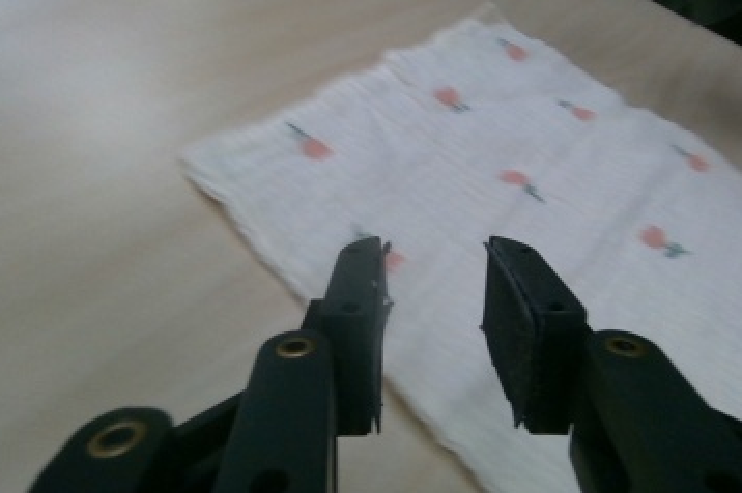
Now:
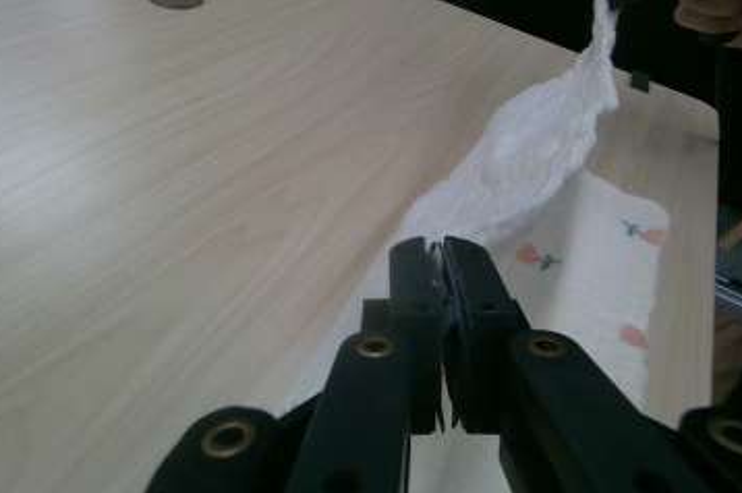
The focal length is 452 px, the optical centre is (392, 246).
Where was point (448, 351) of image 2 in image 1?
on the gripper
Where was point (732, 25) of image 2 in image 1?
out of view
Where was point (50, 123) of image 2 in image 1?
[227, 67]
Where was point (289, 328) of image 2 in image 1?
hidden
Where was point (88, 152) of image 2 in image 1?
[268, 106]
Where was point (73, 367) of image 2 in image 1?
hidden
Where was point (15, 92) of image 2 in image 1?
[190, 27]
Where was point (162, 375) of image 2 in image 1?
hidden
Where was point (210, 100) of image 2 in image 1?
[386, 63]
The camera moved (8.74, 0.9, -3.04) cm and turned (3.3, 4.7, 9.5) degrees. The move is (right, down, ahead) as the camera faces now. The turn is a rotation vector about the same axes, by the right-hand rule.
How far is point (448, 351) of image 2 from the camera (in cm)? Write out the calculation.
In image 1: it moves with the camera, so can't triangulate
Depth ≈ 9.0 cm
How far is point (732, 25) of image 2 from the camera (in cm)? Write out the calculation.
In image 1: out of view, so can't triangulate
Depth ≈ 31.7 cm
